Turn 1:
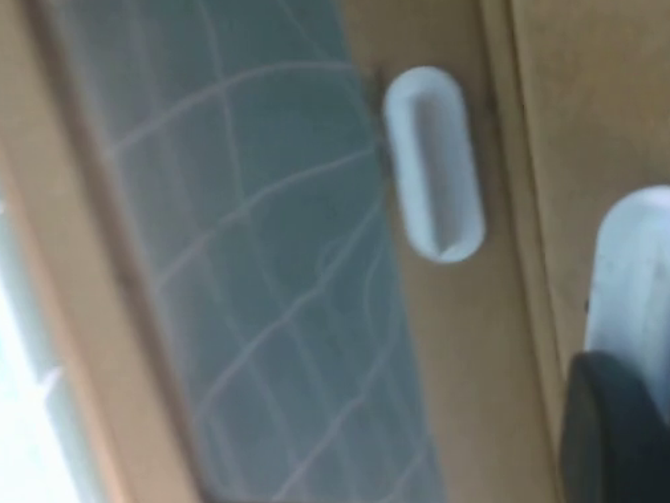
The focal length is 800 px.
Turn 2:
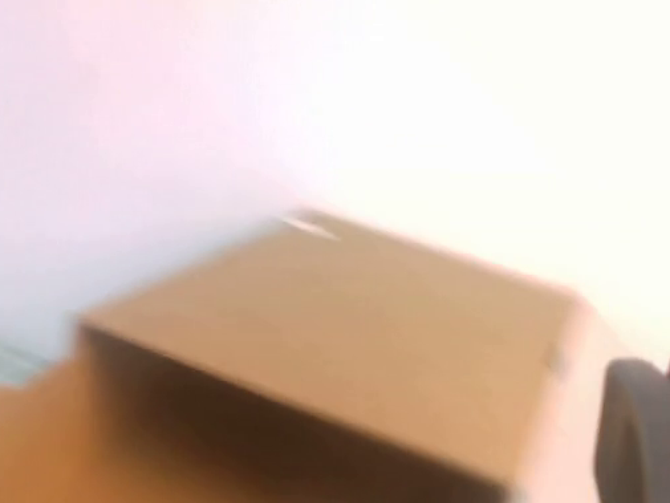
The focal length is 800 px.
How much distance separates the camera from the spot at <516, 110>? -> 655 millimeters
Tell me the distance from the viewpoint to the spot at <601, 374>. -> 709 millimeters
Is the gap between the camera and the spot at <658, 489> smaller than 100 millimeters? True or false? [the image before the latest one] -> True
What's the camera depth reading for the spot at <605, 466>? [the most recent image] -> 113 millimeters
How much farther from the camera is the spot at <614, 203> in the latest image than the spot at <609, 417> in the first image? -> 566 millimeters
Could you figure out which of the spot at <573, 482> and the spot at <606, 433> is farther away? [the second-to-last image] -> The spot at <573, 482>
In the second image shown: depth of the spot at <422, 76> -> 668 millimeters
